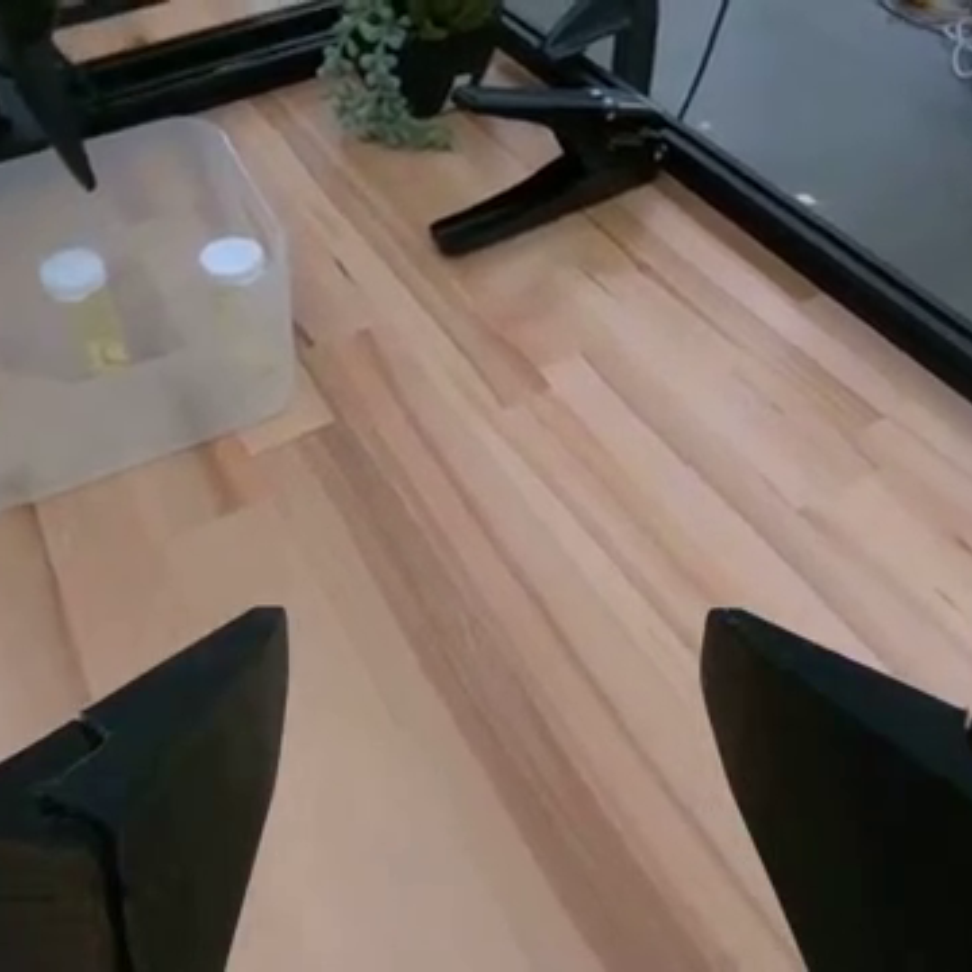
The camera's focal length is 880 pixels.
As pictured, are the gripper fingers to the left or the right of the bottle at (71,271)? -> right
Is a 10 centimetres forward movement of the gripper going to undershoot the bottle at (71,271) with the fingertips? -> yes
Should the gripper move down or up in the image if it needs to close in on the bottle at (71,271)? -> up
